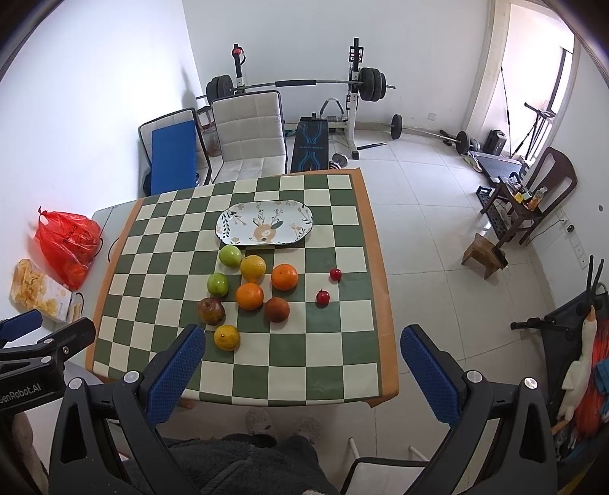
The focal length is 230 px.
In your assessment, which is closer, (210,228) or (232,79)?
(210,228)

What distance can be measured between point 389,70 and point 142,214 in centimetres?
244.3

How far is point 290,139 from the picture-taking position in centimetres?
217.7

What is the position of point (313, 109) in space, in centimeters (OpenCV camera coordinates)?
(12.5, -153.6, 205.9)

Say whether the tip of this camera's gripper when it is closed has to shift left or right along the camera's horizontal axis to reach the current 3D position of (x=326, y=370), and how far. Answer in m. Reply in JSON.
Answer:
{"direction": "right", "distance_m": 0.051}

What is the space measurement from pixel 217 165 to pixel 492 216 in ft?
7.484

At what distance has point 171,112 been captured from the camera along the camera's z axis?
135.4 cm

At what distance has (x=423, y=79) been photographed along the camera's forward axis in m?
1.661

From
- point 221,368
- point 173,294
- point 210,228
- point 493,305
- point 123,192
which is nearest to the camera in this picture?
point 221,368

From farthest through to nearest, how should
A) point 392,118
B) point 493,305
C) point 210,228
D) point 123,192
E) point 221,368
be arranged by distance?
point 392,118
point 493,305
point 123,192
point 210,228
point 221,368

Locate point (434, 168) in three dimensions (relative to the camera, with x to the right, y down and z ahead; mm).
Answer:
(1314, -889, 1917)

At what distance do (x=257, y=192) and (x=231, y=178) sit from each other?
61.6 cm

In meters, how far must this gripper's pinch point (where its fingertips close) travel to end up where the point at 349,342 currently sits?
0.393

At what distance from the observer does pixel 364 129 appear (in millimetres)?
2287

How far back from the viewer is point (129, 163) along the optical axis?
1017mm

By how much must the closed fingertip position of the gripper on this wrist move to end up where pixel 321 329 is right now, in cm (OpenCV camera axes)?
(4.3, 11.9, 36.8)

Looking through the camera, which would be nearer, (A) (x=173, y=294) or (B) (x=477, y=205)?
(A) (x=173, y=294)

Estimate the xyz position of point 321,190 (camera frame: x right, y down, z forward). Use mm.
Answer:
(64, -219, 721)

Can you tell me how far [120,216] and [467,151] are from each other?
10.288ft

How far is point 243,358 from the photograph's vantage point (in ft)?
1.535

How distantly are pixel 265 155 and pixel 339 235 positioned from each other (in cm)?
94.6

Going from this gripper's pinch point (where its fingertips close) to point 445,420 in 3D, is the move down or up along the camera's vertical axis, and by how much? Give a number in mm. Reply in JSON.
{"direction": "down", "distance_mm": 25}

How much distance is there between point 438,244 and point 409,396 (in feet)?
3.406

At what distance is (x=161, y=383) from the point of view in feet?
0.222

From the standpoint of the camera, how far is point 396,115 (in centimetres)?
198.7

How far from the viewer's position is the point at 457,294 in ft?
4.107

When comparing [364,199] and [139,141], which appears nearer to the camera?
[364,199]
